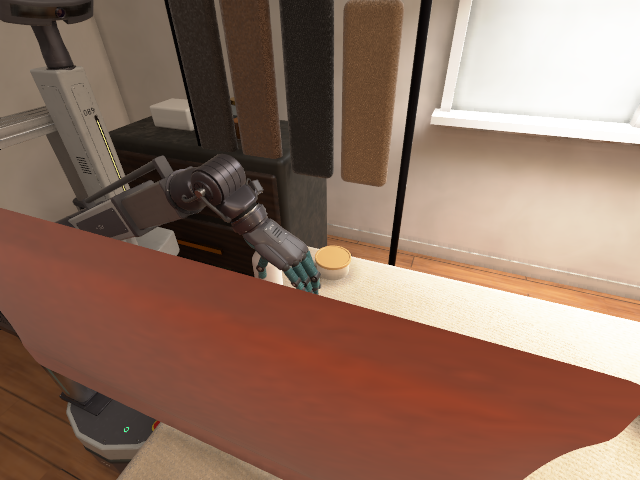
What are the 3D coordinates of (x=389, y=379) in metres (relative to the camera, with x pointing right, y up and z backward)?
(0.067, -0.135, -0.331)

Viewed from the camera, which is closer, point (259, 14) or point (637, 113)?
point (259, 14)

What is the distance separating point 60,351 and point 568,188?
2208 mm

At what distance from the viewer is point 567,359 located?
82.2 cm

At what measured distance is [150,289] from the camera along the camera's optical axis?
0.417 m

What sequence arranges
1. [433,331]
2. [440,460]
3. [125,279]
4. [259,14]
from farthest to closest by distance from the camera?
[259,14]
[125,279]
[440,460]
[433,331]

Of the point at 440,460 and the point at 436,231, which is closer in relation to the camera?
the point at 440,460

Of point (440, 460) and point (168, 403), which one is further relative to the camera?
point (168, 403)

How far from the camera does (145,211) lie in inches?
26.53

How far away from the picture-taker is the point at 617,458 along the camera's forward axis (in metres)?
0.648

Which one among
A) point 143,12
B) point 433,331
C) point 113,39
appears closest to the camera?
point 433,331

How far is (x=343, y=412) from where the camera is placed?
0.373 m

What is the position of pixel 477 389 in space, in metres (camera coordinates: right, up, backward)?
(0.137, -0.130, -0.298)

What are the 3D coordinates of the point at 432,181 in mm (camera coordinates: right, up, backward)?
(682, 355, -2077)

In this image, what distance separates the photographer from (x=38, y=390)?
1.606 meters

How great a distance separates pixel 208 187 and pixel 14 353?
2.002 metres

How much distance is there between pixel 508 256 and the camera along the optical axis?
2.160 m

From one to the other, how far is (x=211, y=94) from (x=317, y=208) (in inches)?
28.67

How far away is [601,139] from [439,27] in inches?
35.24

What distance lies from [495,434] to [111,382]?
0.634m

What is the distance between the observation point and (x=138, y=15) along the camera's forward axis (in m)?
2.202

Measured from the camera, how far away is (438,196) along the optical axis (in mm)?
2115

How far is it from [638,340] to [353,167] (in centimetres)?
91.5
